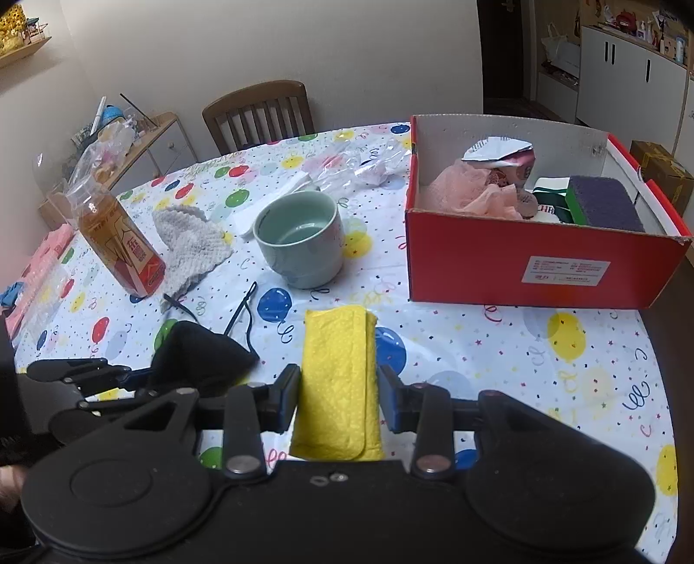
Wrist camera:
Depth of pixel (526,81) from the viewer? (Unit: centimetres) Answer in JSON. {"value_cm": 209.2}
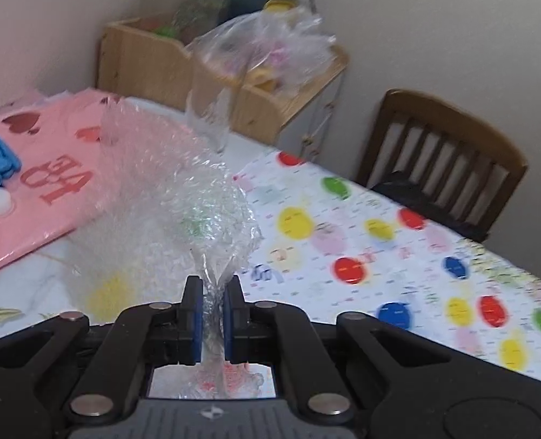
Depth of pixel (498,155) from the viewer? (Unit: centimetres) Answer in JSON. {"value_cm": 93.7}
